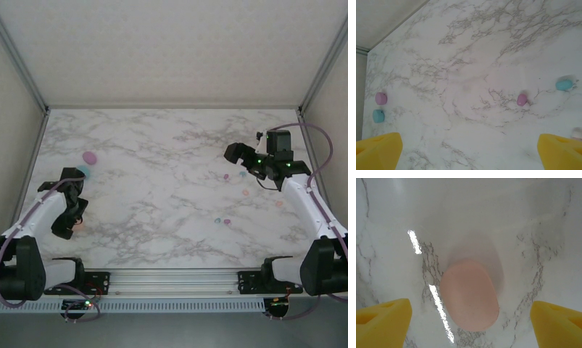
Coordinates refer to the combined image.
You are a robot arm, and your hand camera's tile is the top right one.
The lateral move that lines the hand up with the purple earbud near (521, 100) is nine centimetres to the right.
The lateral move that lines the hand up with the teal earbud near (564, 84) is fourteen centimetres to the right.
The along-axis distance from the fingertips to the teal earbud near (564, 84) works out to eleven centimetres.
